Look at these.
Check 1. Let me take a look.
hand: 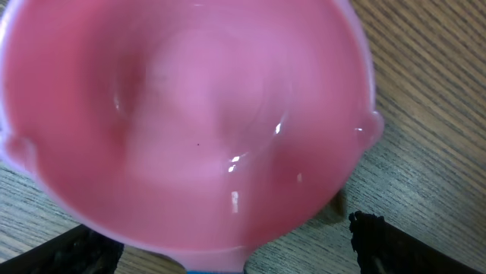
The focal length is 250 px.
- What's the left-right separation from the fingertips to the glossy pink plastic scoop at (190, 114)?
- left 1.8 cm
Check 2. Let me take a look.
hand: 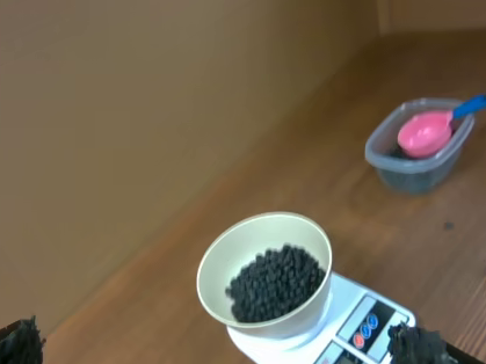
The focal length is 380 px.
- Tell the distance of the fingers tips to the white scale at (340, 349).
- approximately 36.9 cm
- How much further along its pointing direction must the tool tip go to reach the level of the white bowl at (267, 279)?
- approximately 31.7 cm
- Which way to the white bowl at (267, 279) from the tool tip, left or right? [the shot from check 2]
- right
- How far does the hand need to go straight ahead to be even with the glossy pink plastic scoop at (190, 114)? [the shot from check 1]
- approximately 1.0 cm
